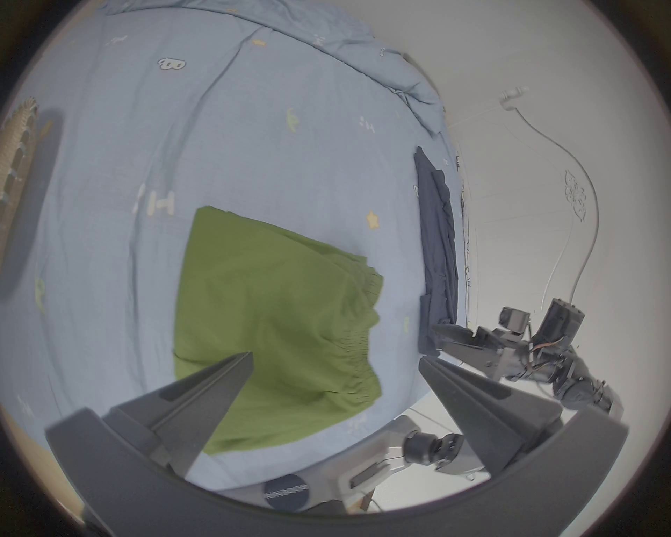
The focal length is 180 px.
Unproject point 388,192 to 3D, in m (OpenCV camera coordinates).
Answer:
(0.118, -0.168, 0.372)

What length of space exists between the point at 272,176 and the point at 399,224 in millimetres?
287

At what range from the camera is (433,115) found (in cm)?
53.7

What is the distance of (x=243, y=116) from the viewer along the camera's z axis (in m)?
0.19

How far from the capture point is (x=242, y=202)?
0.645 feet

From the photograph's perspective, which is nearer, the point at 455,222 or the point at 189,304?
the point at 189,304

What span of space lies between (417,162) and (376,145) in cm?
19.1

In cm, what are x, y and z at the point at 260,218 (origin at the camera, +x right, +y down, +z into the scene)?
(-9.2, -6.2, 21.1)

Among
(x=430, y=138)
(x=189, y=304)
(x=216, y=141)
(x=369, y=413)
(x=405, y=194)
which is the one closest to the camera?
(x=189, y=304)

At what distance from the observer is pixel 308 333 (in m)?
0.19

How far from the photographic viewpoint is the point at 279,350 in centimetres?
17.1

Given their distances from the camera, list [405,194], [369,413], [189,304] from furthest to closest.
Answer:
[405,194], [369,413], [189,304]

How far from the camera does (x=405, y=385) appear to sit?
384 millimetres

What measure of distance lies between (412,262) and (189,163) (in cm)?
45.0

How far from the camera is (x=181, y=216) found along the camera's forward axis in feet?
0.51

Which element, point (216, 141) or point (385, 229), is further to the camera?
point (385, 229)

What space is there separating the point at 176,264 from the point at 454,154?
118.7 cm

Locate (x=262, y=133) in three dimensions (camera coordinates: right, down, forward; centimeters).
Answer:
(-10.4, -19.4, 21.1)

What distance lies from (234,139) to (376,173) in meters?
0.28

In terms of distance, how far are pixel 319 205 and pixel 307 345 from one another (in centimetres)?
19.6

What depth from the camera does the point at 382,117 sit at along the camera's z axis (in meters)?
0.39

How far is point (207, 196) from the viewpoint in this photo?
172mm

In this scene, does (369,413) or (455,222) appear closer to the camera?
(369,413)
